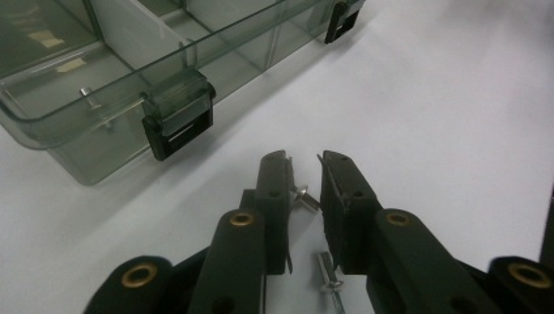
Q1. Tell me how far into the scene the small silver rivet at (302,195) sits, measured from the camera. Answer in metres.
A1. around 0.110 m

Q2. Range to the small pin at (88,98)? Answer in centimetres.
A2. around 7.1 cm

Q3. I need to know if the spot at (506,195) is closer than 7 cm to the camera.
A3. nope

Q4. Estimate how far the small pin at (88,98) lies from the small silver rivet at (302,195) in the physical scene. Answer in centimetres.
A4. around 7.6 cm

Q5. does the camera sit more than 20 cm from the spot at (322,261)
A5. nope

